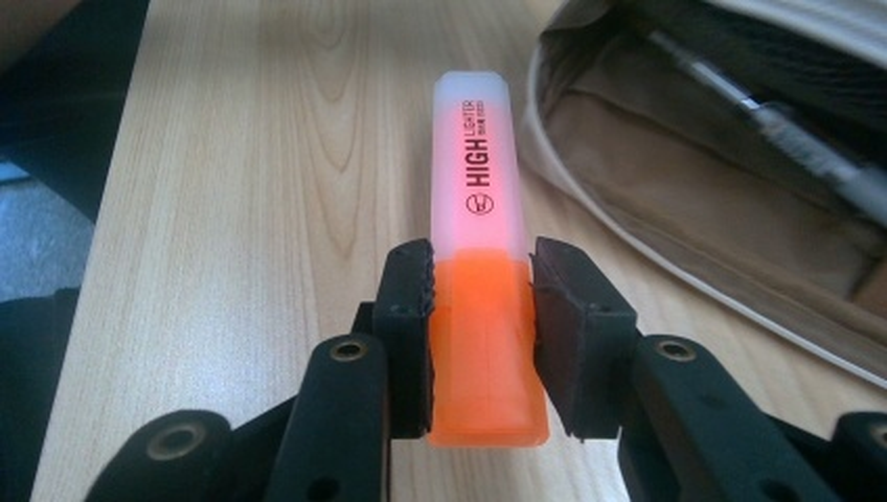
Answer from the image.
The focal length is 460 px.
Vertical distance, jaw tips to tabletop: 4.0 cm
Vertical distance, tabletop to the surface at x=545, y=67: 2.1 cm
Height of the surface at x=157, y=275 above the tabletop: 0.0 cm
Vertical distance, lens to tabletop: 14.1 cm
